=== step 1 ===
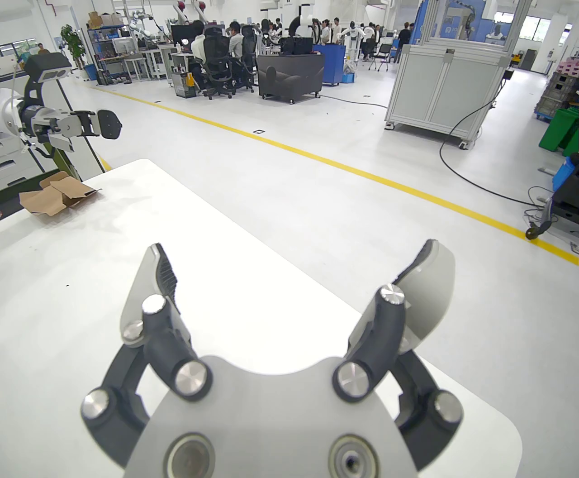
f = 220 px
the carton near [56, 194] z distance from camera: 0.49 m.
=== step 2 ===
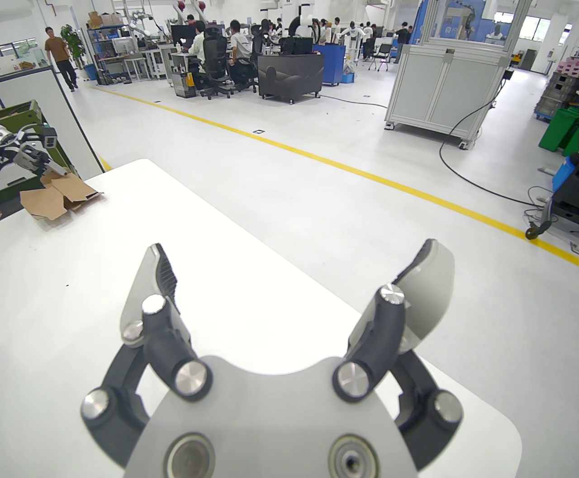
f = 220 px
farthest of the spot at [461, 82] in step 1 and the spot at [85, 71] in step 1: The spot at [85, 71] in step 1.
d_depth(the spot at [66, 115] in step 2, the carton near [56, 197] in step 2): 0.57 m.
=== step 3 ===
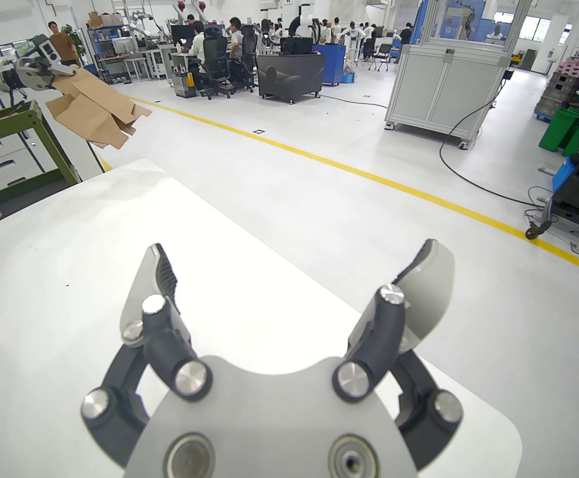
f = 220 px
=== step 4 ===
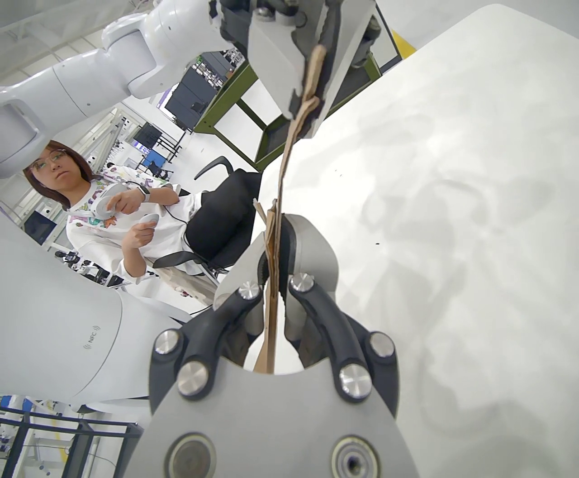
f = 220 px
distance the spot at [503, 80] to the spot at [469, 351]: 0.32 m.
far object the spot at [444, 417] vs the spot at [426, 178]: The spot at [426, 178].
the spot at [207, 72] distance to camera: 3.56 m.
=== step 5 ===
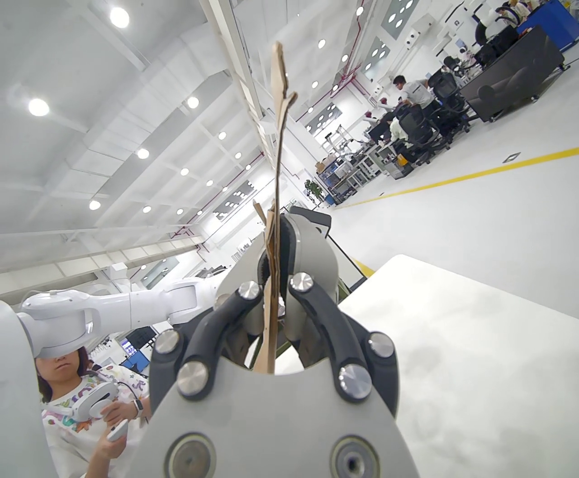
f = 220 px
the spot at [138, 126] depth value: 3.61 m.
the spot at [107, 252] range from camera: 5.10 m.
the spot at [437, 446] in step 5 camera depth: 0.22 m.
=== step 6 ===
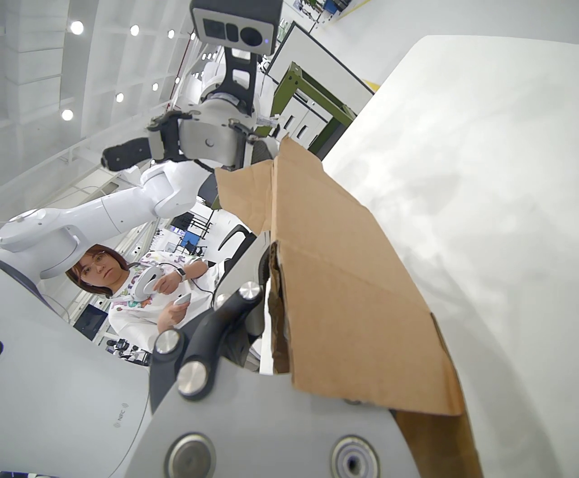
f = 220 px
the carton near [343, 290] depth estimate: 0.07 m.
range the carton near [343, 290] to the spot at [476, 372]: 0.17 m.
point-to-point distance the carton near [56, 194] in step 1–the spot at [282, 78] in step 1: 2.90 m.
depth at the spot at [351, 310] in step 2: 0.32 m.
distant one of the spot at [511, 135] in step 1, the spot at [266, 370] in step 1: The spot at [511, 135] in step 1.
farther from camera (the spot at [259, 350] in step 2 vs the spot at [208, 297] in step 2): The spot at [208, 297] in step 2.
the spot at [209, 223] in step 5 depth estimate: 6.91 m.
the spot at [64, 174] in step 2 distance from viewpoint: 0.54 m.
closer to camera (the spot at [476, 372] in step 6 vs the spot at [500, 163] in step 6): The spot at [476, 372] in step 6.
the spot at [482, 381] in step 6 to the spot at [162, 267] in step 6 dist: 1.04 m.
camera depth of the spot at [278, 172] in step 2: 1.84 m.
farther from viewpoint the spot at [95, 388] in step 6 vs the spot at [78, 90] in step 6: The spot at [78, 90] in step 6.
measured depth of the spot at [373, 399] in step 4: 0.05 m.
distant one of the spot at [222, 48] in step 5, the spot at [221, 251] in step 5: The spot at [221, 251] in step 5.
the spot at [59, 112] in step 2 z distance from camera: 1.02 m.
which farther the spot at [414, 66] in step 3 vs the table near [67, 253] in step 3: The spot at [414, 66] in step 3.
